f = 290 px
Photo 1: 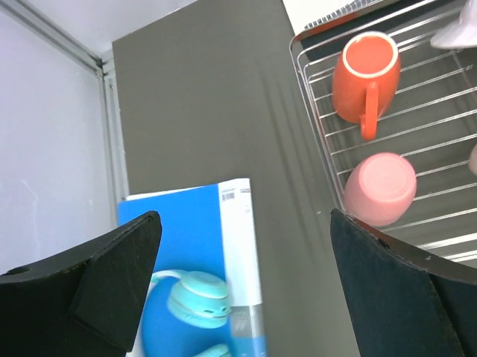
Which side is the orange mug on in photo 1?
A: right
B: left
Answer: A
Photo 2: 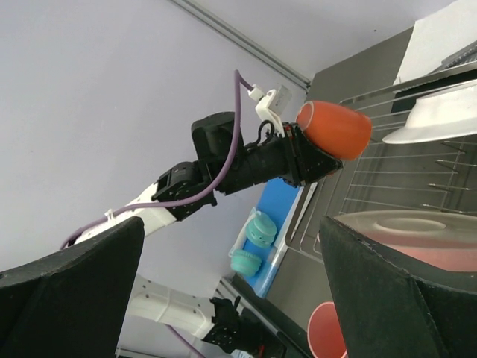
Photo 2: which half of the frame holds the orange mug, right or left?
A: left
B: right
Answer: B
